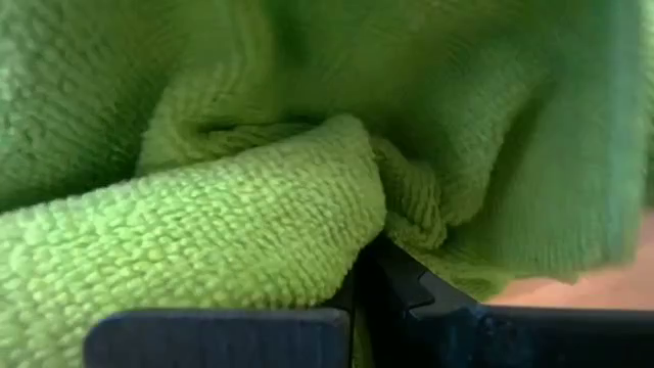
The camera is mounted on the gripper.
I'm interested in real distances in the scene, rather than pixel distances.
Q: distance between the spot at (341, 324) and the spot at (481, 264)?
=> Around 10.2 centimetres, point to point.
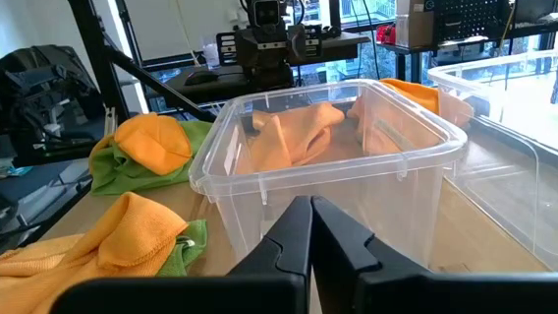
Q: distance between the spot at (181, 265) and the spot at (123, 6)?
=> Around 343.0 centimetres, point to point.
